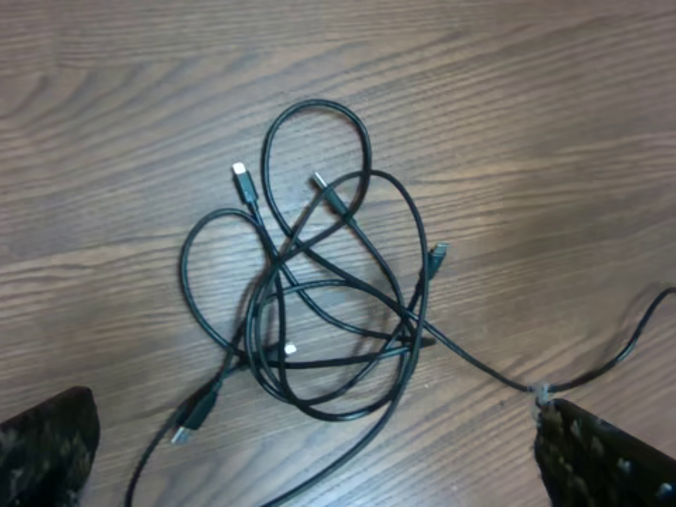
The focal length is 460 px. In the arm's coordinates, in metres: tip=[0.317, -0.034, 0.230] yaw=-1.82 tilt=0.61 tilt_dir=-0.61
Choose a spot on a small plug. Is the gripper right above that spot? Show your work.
Small plug: at (242, 176)
Spot straight below the gripper: (239, 337)
Error right in the picture ≈ -0.001 m
Error up in the picture ≈ 0.114 m
Picture right, in the arm's axes = (cos(yaw), sin(yaw)) = (cos(-1.82), sin(-1.82)) = (-0.247, -0.969)
Picture up, in the arm's axes = (-sin(yaw), cos(yaw)) = (0.969, -0.247)
Move = error right × picture right + error up × picture up = -0.001 × (-0.247, -0.969) + 0.114 × (0.969, -0.247) = (0.111, -0.027) m
New position = tip + move = (0.317, -0.034) + (0.111, -0.027) = (0.428, -0.061) m
Length of the move = √(0.111² + (-0.027)²) = 0.114 m
Lined up (within 0.02 m)? 0.114 ≥ 0.02, so no
